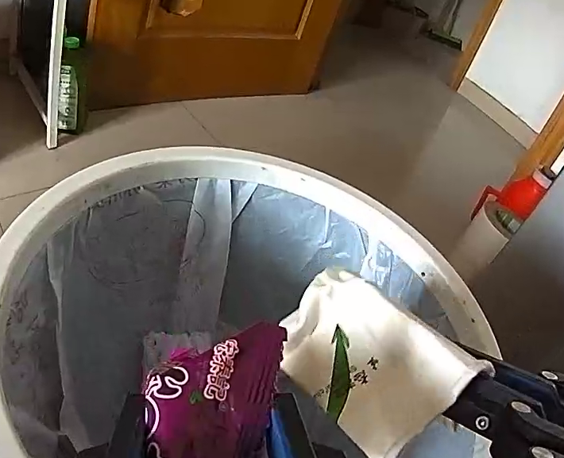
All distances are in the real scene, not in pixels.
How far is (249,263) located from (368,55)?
86.15 inches

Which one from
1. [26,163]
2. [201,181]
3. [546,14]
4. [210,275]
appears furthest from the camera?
[546,14]

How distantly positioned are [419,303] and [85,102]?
40.36 inches

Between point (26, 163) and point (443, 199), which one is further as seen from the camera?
point (443, 199)

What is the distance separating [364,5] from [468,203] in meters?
1.682

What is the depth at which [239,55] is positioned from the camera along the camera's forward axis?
4.444 ft

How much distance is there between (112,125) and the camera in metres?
1.168

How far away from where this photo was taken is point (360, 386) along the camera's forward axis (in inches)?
6.39

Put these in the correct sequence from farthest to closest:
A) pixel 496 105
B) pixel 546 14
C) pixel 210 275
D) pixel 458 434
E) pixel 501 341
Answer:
pixel 496 105 > pixel 546 14 > pixel 501 341 > pixel 210 275 > pixel 458 434

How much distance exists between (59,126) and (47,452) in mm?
1045

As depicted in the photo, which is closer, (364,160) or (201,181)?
(201,181)

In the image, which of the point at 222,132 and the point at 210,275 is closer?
the point at 210,275

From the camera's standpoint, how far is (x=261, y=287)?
33.1cm

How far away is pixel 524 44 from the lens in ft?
6.775

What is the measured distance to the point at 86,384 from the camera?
0.845 ft

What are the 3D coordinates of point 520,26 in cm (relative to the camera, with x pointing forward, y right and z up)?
(204.2, 118.7, 100.3)

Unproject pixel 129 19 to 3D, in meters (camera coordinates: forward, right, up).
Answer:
(1.073, -0.351, 0.520)

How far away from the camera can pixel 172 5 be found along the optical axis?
3.650 ft

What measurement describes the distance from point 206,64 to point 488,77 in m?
1.623

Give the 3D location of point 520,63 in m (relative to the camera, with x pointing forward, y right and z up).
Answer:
(2.117, 1.195, 0.835)

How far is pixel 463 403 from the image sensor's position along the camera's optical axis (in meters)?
0.144

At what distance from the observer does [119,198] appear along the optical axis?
0.246 m

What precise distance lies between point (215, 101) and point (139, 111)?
0.839 ft
